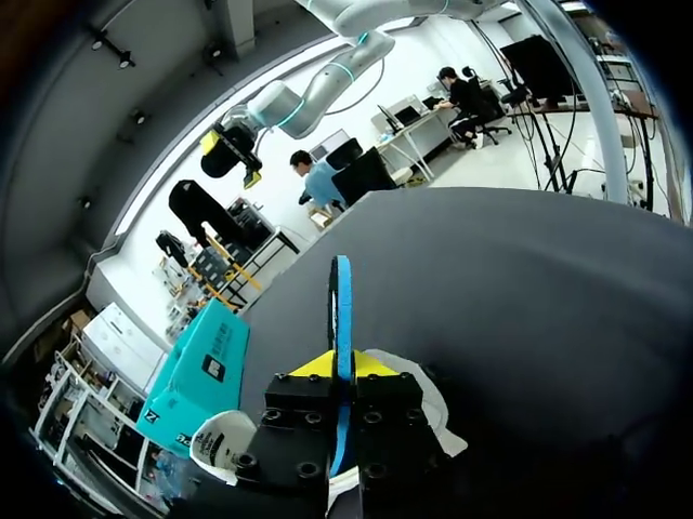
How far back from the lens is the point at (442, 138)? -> 3.308 m
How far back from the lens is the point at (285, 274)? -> 0.856 m
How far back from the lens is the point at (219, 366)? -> 0.428 m
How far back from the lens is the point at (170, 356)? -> 0.565 m
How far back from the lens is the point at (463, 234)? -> 0.335 m
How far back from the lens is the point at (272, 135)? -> 2.683 m
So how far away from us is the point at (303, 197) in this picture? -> 2.709 m
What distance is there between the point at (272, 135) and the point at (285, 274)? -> 2.692 m
